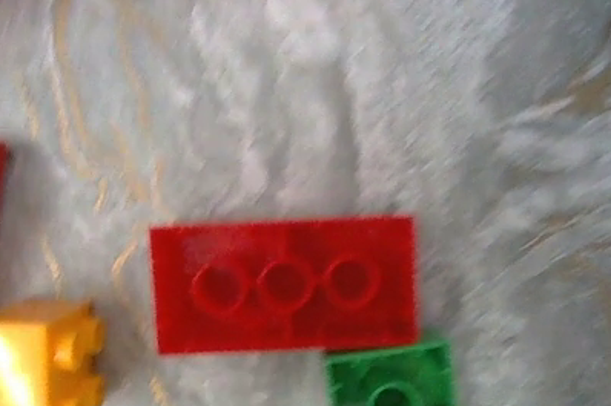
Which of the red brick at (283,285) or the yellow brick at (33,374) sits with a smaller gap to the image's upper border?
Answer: the red brick
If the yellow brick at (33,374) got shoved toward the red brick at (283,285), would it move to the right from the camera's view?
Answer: yes
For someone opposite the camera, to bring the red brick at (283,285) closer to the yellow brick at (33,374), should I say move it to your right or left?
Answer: right
